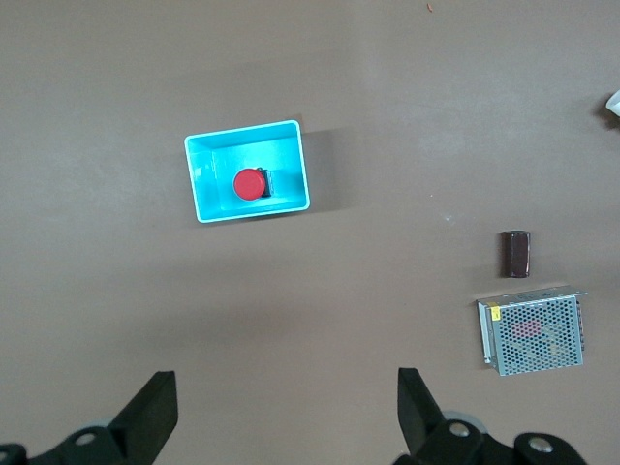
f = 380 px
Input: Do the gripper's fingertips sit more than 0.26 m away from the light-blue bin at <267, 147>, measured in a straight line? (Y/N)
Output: Y
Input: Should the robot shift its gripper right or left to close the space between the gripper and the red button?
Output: left
